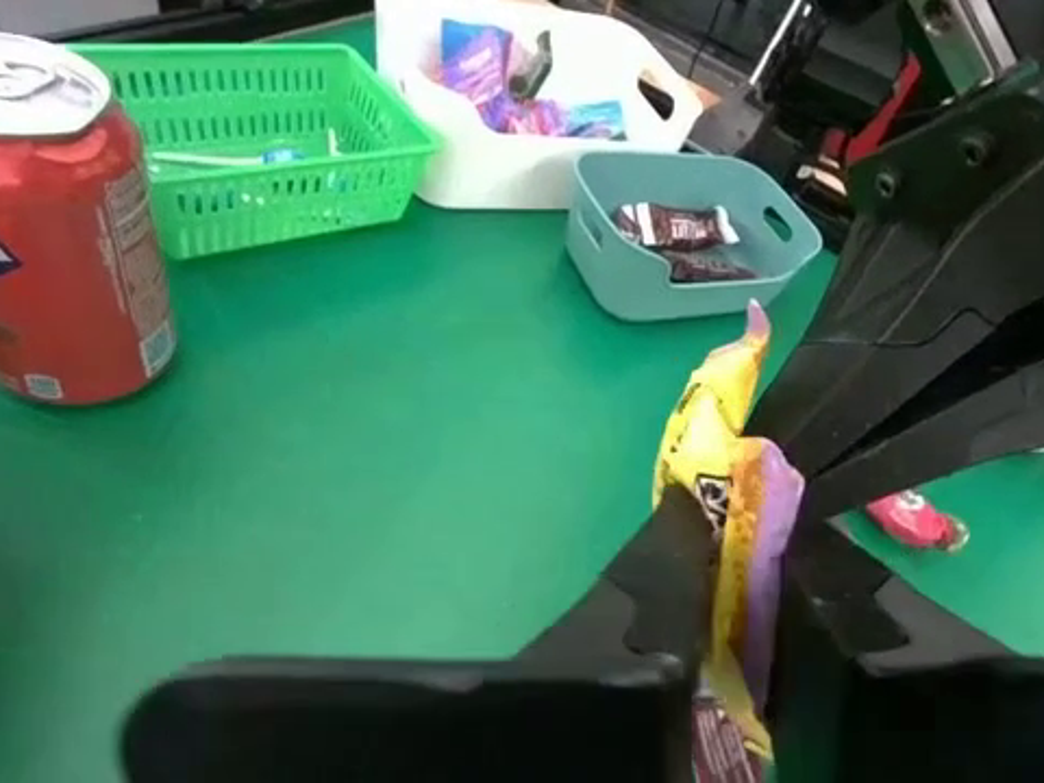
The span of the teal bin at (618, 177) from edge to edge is 163 mm.
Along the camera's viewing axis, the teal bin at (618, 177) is 450 mm out.
